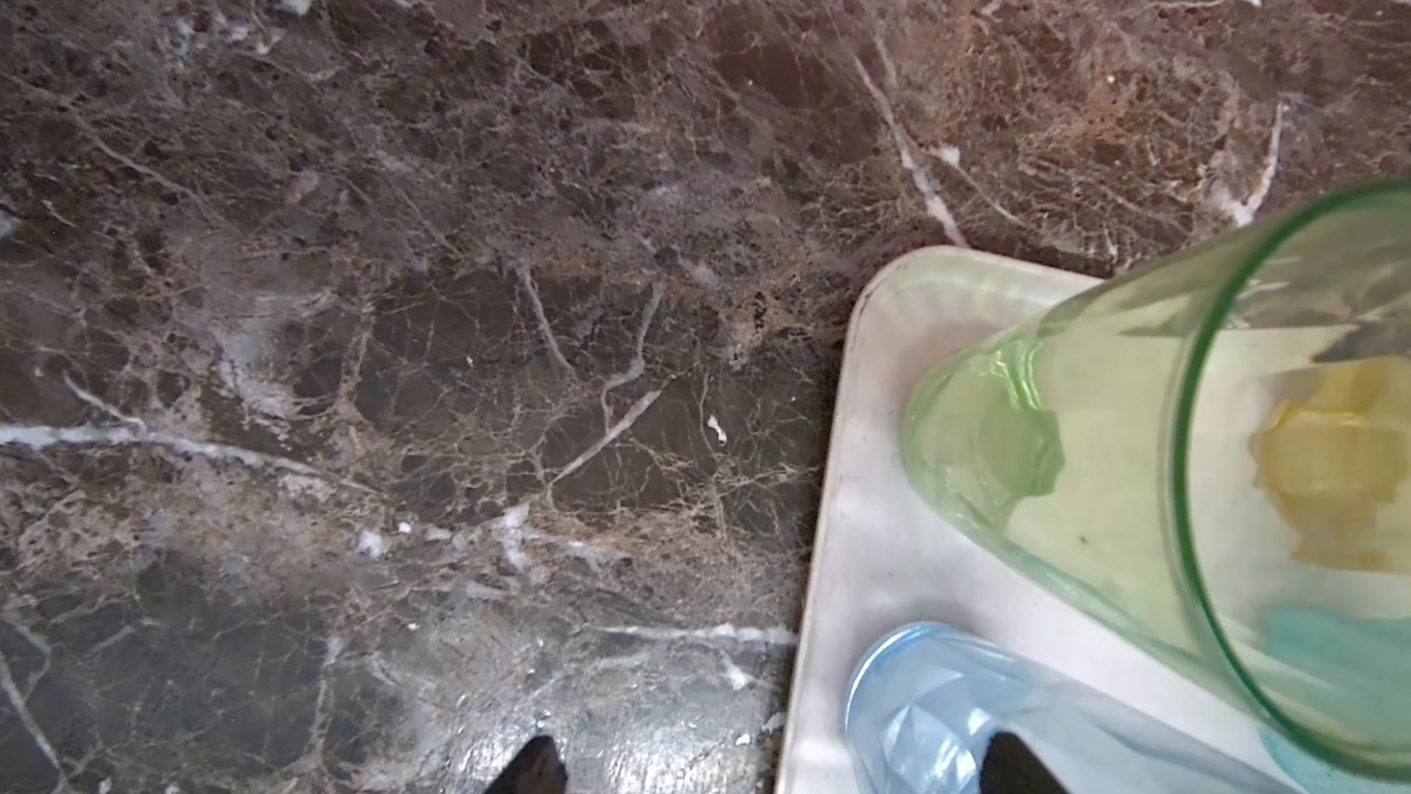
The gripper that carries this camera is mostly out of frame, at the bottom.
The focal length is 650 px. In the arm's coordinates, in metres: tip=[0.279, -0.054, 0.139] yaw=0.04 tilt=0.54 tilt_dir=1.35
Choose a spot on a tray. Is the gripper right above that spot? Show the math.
Tray: pixel (845, 491)
Going straight down, the gripper lands at: (701, 580)
Gap right in the picture ≈ 0.049 m
Gap up in the picture ≈ 0.027 m
Picture right, in the arm's axes = (cos(yaw), sin(yaw)) = (cos(0.04), sin(0.04)) = (0.999, 0.040)
Picture up, in the arm's axes = (-sin(yaw), cos(yaw)) = (-0.040, 0.999)
Move = gap right × picture right + gap up × picture up = 0.049 × (0.999, 0.040) + 0.027 × (-0.040, 0.999) = (0.048, 0.029) m
Goal = tip + move = (0.279, -0.054) + (0.048, 0.029) = (0.327, -0.025) m
Length of the move = √(0.048² + 0.029²) = 0.056 m
Lined up (within 0.02 m)? 0.056 ≥ 0.02, so no
